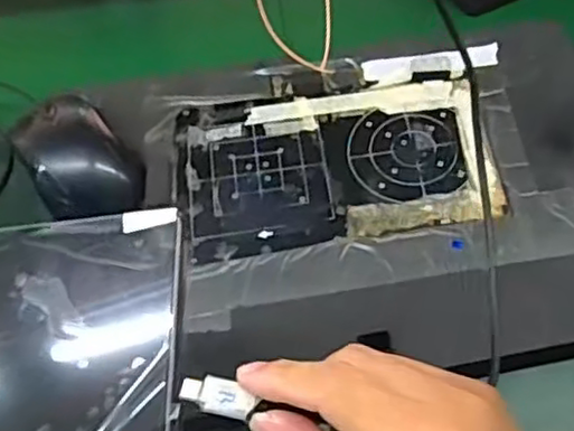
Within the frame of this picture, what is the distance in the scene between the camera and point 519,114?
1.609 ft

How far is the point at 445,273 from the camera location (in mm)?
440

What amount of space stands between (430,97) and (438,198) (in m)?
0.085

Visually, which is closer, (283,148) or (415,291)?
(415,291)

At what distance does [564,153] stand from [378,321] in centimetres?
17.2

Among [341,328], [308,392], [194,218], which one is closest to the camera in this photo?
[308,392]

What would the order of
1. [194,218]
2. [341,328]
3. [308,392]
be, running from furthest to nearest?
[194,218], [341,328], [308,392]

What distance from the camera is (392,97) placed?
1.690 ft

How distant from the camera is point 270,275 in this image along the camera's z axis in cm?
45.4

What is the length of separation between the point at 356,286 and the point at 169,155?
6.37 inches

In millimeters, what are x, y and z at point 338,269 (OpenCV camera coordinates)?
(33, 33, 451)

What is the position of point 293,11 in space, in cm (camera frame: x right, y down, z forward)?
(0.8, -18.3, 65.8)

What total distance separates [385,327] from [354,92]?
18.3cm

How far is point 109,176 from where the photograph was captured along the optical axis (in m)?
0.494

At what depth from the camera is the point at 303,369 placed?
27.3 cm

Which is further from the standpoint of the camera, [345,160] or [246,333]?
[345,160]

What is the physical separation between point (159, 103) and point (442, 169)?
0.683ft

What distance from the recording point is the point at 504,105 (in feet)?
1.632

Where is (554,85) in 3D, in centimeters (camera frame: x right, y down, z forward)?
(19.2, -9.3, 49.7)

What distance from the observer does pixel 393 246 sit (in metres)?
0.455

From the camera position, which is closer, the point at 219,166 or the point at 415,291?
the point at 415,291

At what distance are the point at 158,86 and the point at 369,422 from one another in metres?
0.360

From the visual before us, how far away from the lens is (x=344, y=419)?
10.16 inches
